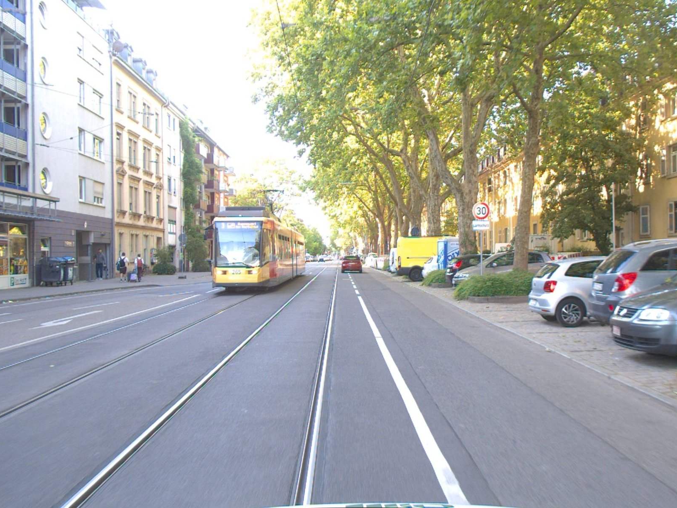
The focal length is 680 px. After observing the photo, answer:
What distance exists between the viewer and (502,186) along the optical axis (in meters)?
71.9

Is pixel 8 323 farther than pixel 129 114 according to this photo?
No

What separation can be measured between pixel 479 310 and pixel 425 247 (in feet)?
67.1

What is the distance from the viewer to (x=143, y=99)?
5447cm

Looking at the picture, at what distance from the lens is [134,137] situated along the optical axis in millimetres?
52171

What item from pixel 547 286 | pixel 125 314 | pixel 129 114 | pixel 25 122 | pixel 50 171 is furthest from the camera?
pixel 129 114

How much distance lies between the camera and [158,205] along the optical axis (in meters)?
59.2

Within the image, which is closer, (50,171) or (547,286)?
(547,286)

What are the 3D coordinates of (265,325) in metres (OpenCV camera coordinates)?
(-1.62, 1.51, 15.22)

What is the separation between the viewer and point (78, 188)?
133ft

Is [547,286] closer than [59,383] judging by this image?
No

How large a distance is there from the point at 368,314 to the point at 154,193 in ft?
143

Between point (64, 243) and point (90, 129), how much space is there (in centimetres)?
797

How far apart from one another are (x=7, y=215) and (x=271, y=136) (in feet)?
87.6

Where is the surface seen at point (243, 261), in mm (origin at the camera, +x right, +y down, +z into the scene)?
(-3760, 295, 27428)

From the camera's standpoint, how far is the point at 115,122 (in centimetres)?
4770

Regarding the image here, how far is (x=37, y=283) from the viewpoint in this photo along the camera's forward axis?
34876 millimetres

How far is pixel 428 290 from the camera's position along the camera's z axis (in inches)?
1177

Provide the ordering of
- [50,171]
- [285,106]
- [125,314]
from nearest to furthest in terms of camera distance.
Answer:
[125,314] < [50,171] < [285,106]

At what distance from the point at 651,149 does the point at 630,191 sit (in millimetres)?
3432

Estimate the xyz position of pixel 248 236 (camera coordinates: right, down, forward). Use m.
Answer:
(-3.62, -0.69, 27.71)

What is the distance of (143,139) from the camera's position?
54379 mm

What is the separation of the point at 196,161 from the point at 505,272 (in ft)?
157
